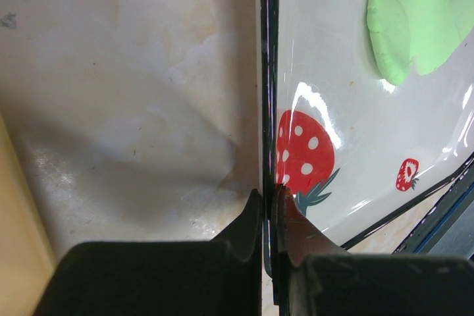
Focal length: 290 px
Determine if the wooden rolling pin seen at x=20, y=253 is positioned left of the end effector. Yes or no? yes
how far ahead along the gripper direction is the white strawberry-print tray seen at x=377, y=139 5.6 centimeters
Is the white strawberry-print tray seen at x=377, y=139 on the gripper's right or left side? right
